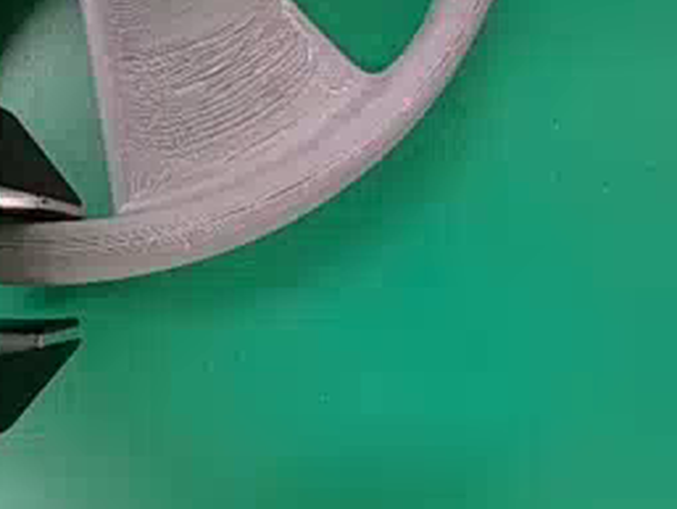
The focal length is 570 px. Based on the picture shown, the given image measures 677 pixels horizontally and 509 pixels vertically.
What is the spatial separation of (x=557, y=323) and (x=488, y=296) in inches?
1.43

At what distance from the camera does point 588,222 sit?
27.9cm

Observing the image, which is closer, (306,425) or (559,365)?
(306,425)

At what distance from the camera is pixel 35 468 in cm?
23.2

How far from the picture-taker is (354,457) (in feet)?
0.840

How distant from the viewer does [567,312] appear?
10.82 inches

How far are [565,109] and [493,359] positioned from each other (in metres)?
0.125

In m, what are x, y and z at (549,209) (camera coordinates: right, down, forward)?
(0.100, -0.021, 0.276)

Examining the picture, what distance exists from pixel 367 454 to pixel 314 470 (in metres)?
0.025

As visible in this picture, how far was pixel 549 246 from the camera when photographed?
275 mm

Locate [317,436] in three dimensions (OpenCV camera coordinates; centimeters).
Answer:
(-1.0, 8.2, 25.3)

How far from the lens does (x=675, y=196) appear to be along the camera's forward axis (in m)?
0.288

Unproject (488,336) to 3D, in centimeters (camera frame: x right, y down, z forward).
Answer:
(7.0, 3.8, 26.8)

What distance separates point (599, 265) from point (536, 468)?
0.101 meters

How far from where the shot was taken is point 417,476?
0.260 m

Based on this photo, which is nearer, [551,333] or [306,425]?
[306,425]

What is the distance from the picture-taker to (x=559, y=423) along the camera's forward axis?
0.272m

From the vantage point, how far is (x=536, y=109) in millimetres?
276

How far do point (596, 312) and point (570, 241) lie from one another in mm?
37

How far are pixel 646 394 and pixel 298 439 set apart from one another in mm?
171
